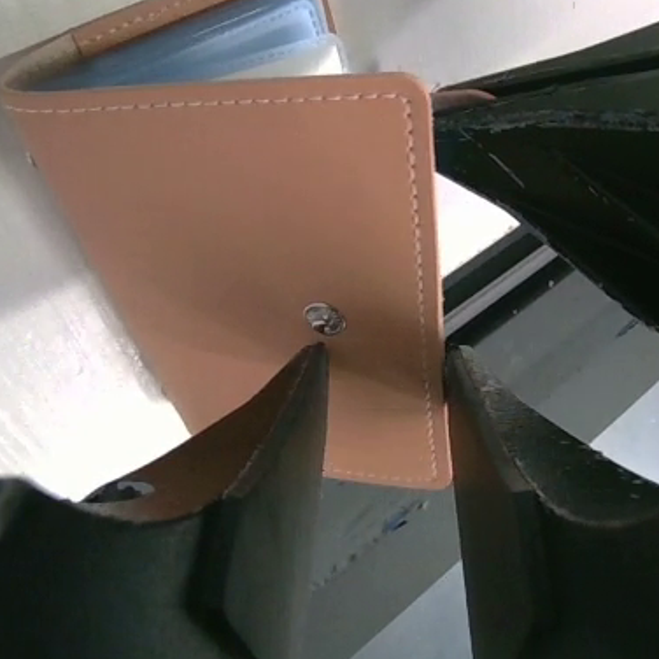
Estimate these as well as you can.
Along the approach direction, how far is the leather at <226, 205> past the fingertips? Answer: about 0.013 metres
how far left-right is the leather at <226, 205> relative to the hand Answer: 0.031 metres left
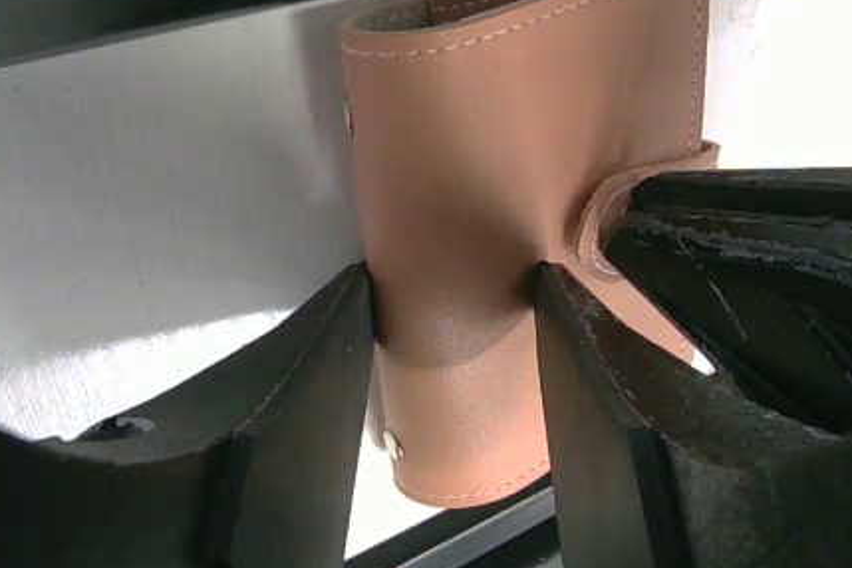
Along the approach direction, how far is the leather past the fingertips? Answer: about 0.010 metres
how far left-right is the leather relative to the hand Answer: 0.011 metres right
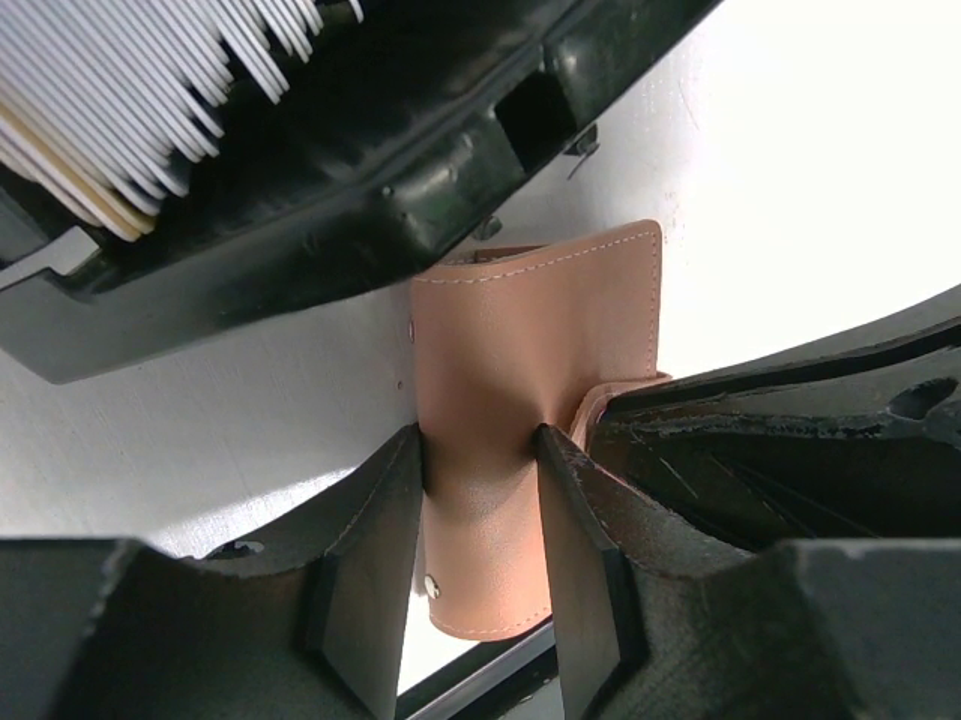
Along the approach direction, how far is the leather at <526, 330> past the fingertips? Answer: about 0.010 metres
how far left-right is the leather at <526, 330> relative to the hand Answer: 0.011 metres right
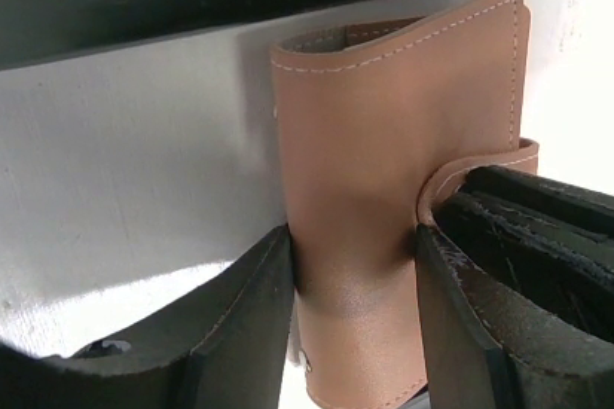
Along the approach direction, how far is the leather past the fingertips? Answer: about 0.009 metres
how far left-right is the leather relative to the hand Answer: 0.009 metres right
